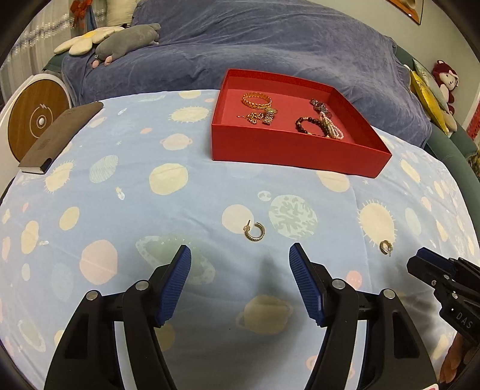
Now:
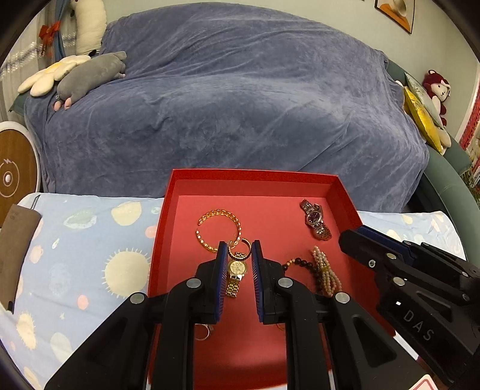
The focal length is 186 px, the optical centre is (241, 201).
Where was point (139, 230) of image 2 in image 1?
[200, 100]
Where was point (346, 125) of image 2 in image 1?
[352, 87]
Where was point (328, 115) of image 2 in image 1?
[335, 77]
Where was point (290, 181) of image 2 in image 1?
[302, 86]
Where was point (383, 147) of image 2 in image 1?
[386, 110]
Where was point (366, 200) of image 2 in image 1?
hidden
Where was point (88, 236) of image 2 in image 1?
[156, 103]
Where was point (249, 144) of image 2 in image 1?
hidden
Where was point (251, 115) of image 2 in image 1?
[272, 71]
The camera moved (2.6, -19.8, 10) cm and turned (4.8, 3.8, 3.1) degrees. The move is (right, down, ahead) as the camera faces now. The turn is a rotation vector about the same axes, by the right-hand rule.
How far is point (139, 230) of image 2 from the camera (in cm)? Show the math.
Match in image 1: (200, 100)
Lens distortion: too large to triangulate
Depth by eye ≈ 21.6 cm
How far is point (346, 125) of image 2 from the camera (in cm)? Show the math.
Match in image 1: (352, 87)
Lens distortion: too large to triangulate
Depth by eye ≈ 60.3 cm
